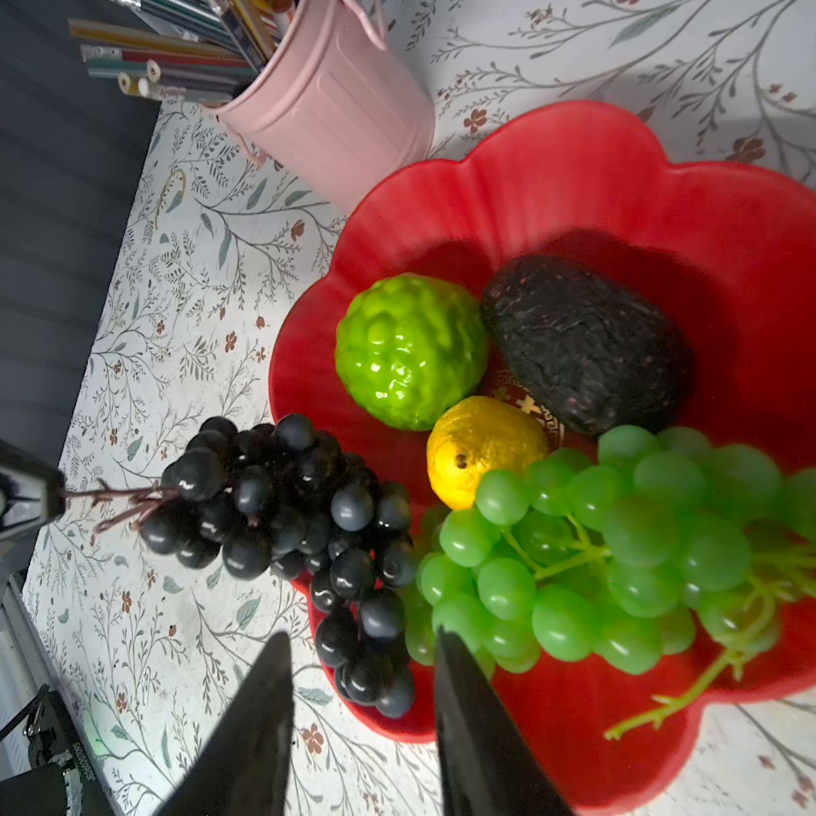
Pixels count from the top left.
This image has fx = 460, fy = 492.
From the camera's view, to sweep the black bumpy oval fruit near [596, 352] away from the gripper, do you sweep to the left? -> No.
Would lifting the black bumpy oval fruit near [596, 352] straight up in the picture leave it on the left side of the image? -> No.
